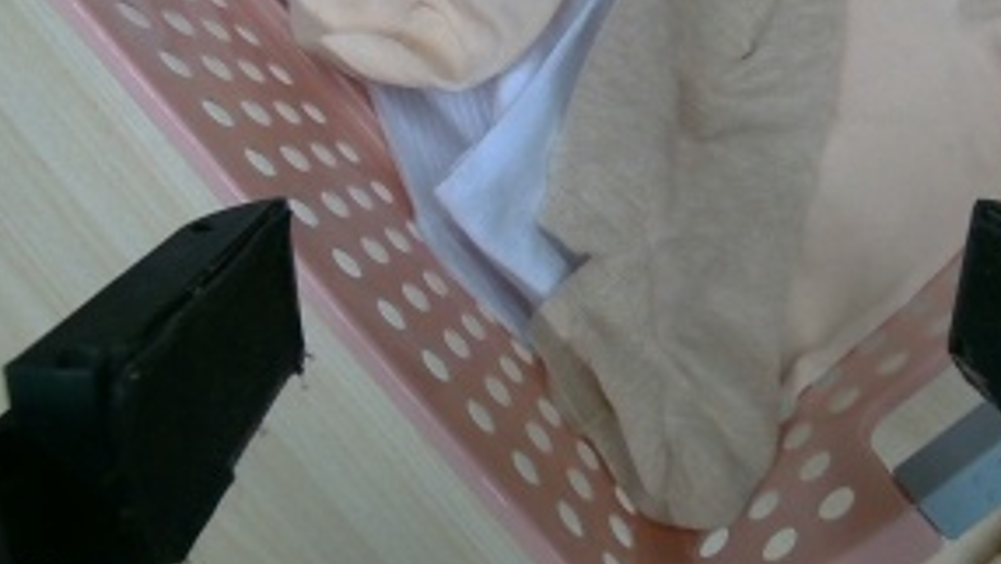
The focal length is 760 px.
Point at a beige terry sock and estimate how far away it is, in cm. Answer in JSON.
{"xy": [701, 106], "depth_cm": 20.9}
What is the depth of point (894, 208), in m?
0.214
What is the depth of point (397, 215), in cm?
21.2
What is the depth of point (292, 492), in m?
0.250
